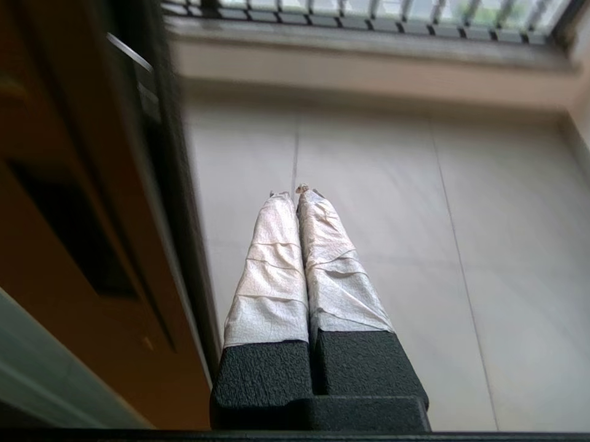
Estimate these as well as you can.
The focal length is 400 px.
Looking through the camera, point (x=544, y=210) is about 1632 millimetres away.
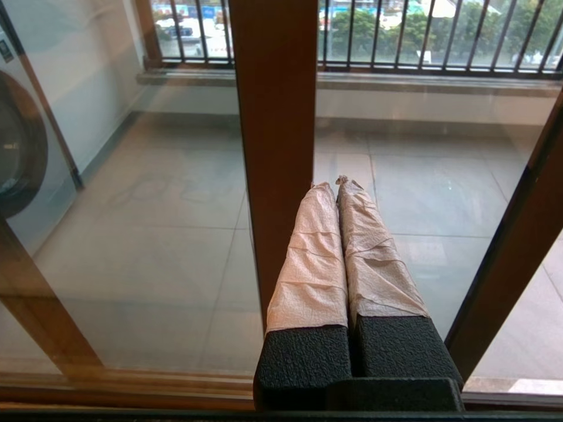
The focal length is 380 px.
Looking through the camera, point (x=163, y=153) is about 484 millimetres away.
